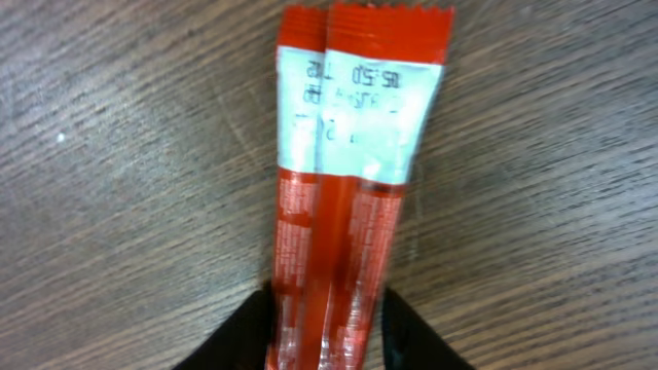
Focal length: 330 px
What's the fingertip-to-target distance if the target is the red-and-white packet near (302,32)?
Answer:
0.071 m
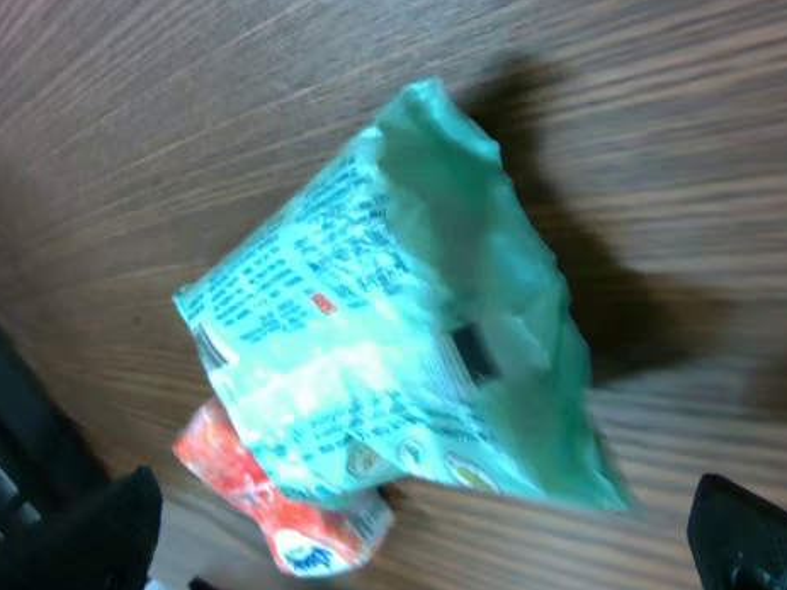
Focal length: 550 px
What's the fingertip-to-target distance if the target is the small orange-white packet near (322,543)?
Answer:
0.101 m
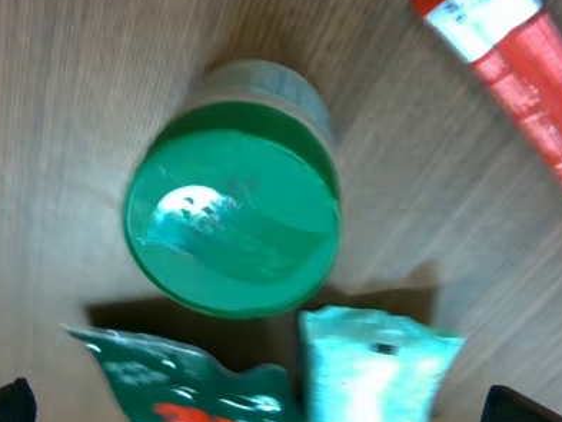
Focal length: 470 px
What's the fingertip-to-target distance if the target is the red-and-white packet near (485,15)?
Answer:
0.158 m
